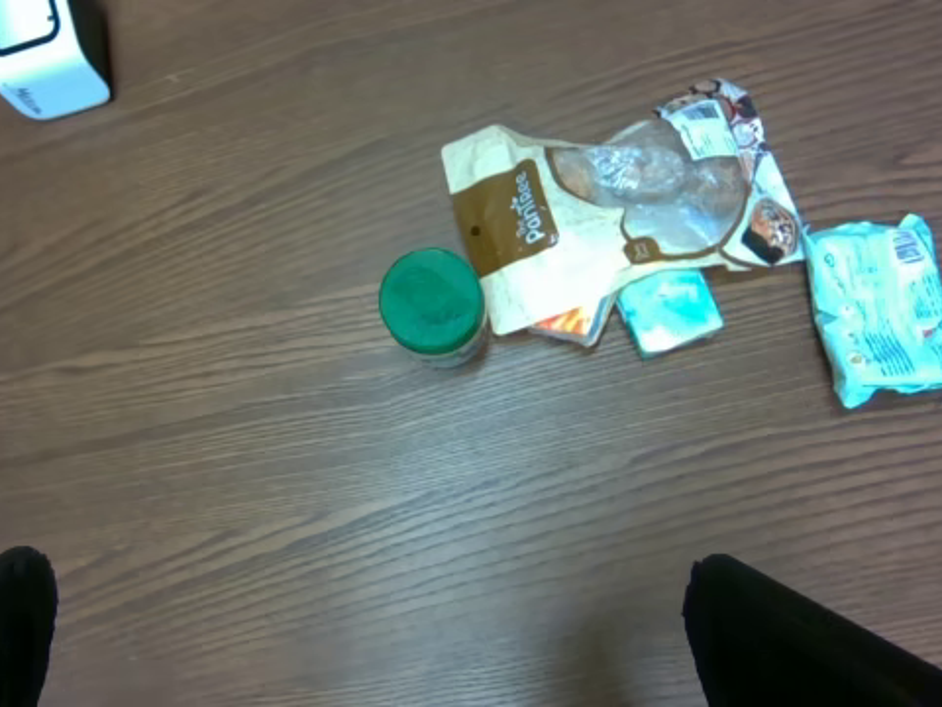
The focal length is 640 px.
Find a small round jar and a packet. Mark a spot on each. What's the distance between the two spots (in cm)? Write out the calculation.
Small round jar: at (432, 305), depth ≈ 39.9 cm
Packet: at (882, 303), depth ≈ 39.9 cm
Difference in the image plane ≈ 28.5 cm
Depth difference = 39.9 - 39.9 = 0.0 cm
Distance = √(difference in the image plane² + depth difference²) = √(28.5² + 0.0²) = 28.5 cm
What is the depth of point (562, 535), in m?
0.436
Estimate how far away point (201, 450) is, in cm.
50.2
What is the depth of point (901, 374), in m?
0.389
